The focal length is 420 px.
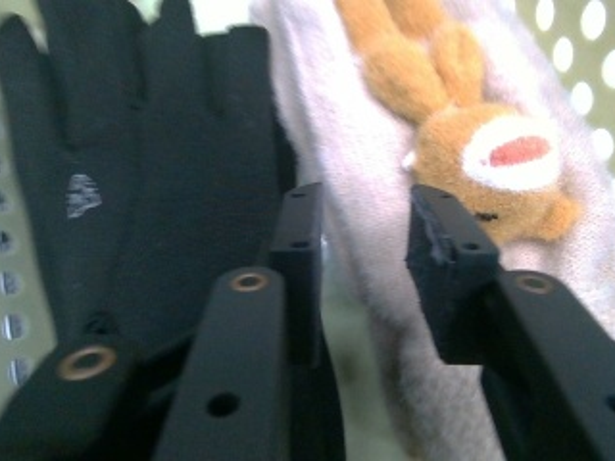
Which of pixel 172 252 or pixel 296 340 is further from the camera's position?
pixel 172 252

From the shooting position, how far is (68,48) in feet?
0.503

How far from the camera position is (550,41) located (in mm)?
123

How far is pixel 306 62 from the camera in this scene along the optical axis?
133mm

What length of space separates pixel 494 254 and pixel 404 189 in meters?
0.048

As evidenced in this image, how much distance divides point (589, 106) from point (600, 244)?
0.041 metres

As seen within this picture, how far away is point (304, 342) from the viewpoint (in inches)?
3.30

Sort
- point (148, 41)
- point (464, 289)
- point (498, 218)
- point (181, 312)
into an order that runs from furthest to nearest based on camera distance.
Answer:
point (148, 41) → point (181, 312) → point (498, 218) → point (464, 289)

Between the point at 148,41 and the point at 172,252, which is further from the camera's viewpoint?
the point at 148,41

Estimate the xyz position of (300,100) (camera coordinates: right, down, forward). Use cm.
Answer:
(-0.2, -4.2, 13.6)

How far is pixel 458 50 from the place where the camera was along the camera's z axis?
0.120m

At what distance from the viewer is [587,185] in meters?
0.109

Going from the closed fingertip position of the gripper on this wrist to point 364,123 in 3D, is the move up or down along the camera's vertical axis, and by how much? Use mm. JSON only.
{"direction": "up", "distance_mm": 33}

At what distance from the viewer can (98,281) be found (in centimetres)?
13.5

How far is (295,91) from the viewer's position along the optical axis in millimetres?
139

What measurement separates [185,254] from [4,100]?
0.301 ft

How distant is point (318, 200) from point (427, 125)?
0.037 meters

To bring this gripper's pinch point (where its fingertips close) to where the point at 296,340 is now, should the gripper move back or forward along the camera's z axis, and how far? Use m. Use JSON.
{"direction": "back", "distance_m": 0.027}

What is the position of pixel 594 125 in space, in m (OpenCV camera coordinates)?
(0.083, -0.030, 0.114)

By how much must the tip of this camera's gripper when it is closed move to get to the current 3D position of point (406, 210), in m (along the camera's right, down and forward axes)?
(0.009, -0.008, 0.005)

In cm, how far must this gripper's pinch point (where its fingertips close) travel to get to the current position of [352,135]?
3.3

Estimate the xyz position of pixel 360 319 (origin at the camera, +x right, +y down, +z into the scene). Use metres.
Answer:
(0.019, 0.031, 0.145)

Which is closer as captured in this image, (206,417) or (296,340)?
(206,417)

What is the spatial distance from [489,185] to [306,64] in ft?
0.230

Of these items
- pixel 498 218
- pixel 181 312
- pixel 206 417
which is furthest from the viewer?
pixel 181 312

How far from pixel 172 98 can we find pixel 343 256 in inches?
3.13

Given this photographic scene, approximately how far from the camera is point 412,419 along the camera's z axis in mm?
109
